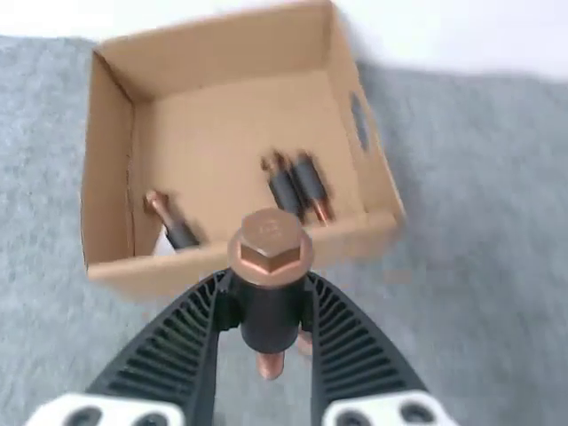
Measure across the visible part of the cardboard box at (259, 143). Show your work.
Actual size ≈ 20.0 cm
Endpoints: (83, 177), (372, 122)
Apparent size = √((372 − 83)² + (177 − 122)²) = 294 px
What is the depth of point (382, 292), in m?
0.289
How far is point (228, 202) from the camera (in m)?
0.324
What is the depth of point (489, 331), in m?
0.273
